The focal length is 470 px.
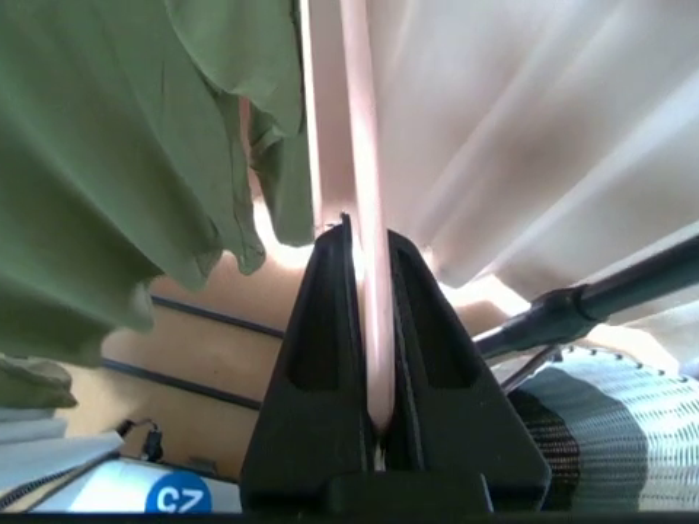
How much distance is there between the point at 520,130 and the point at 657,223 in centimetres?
25.6

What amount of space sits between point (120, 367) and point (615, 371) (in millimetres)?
862

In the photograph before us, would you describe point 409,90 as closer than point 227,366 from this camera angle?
Yes

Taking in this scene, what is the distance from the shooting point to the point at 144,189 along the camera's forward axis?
426 mm

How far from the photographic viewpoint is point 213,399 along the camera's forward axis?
0.939 metres

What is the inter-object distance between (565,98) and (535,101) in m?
0.030

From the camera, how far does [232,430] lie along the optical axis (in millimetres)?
934

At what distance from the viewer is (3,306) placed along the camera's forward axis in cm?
40.1

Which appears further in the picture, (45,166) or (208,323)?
(208,323)

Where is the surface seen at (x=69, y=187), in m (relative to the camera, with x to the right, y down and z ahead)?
(-0.227, -0.061, 0.375)

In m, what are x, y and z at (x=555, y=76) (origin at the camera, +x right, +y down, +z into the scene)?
(0.209, -0.189, 0.494)

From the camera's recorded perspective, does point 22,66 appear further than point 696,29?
No

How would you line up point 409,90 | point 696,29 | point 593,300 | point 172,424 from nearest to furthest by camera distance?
1. point 593,300
2. point 696,29
3. point 409,90
4. point 172,424

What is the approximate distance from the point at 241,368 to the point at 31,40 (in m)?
0.770

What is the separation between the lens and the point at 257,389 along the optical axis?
0.959 m

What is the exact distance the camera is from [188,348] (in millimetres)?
952

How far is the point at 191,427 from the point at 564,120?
830 mm

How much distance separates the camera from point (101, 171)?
375mm

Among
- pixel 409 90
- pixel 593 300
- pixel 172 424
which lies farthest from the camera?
pixel 172 424

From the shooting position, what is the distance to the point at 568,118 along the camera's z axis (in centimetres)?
54.8

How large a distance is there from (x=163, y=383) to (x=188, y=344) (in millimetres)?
90

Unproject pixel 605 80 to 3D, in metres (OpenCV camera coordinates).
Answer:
(0.253, -0.180, 0.483)

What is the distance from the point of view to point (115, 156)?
37.7 cm
